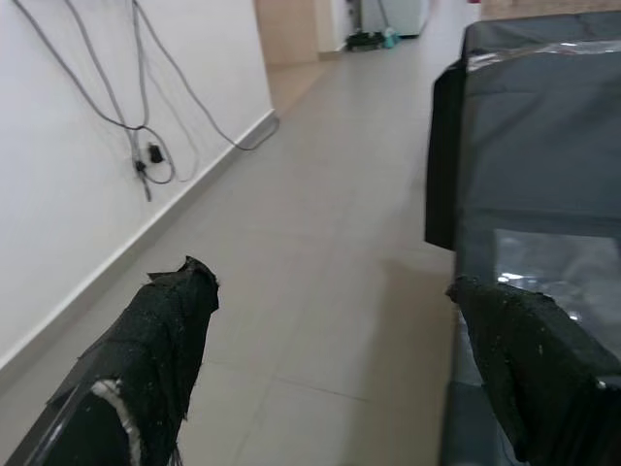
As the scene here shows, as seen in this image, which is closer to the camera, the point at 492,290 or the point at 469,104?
the point at 492,290

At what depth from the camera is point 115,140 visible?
121.4cm

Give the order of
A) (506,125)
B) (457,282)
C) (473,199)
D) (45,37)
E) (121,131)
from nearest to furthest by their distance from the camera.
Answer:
(457,282)
(473,199)
(506,125)
(45,37)
(121,131)

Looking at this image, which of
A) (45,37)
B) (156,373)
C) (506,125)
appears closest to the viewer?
(156,373)

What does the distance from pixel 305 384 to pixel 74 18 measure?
1.105 m

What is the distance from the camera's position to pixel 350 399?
34.11 inches

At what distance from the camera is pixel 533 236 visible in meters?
0.225

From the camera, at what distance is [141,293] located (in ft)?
0.274

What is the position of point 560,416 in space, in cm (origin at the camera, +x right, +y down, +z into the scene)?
(4.1, 3.0, 6.5)

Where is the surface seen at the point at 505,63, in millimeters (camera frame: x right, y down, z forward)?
(216, -192, 439)

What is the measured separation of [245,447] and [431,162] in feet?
2.278

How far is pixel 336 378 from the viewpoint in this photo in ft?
2.975

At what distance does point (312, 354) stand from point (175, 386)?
0.922m

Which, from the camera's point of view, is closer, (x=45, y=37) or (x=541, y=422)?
(x=541, y=422)

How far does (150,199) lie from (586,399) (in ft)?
4.810

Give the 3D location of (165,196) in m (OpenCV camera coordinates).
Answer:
(-0.539, -0.142, 1.449)

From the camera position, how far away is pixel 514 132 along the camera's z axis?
32.0 centimetres

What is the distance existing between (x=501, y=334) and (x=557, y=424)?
2.0cm

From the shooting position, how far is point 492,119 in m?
0.344

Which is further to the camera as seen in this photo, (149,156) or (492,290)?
(149,156)

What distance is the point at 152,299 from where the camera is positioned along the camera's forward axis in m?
0.080

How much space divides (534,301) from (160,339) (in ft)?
0.235

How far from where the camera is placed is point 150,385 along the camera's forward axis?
0.067 metres
